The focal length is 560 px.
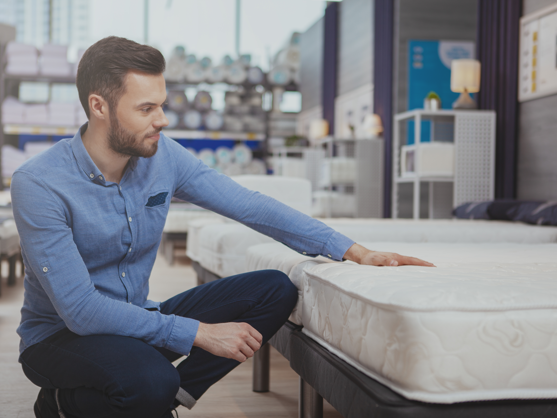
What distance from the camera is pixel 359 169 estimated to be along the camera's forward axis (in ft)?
18.6

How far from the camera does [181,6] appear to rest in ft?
27.9

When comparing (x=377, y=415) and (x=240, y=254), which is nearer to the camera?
(x=377, y=415)

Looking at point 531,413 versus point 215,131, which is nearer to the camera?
point 531,413

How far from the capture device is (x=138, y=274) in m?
1.22

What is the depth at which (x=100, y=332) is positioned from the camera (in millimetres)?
1065

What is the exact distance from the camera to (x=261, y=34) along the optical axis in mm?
8717

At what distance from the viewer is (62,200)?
1085mm

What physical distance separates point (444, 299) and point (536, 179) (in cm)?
349

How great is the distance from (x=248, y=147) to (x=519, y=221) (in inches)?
185

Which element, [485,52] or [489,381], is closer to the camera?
[489,381]

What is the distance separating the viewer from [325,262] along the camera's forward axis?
1232mm

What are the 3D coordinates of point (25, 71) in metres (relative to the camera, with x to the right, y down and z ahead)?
(-2.83, -1.54, 6.28)

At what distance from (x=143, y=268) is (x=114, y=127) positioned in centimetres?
32

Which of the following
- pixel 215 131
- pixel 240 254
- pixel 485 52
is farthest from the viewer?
pixel 215 131

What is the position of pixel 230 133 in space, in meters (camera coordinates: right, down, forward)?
(-0.60, -0.95, 7.00)

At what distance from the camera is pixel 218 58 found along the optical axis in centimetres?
853

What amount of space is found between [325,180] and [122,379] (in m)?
4.91

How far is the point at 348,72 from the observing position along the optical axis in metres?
6.92

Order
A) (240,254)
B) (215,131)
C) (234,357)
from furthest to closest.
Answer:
(215,131)
(240,254)
(234,357)

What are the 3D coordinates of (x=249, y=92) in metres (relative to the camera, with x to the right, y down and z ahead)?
(-0.38, -1.53, 7.28)

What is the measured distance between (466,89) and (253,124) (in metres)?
3.41

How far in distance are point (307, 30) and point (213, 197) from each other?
7.60 meters
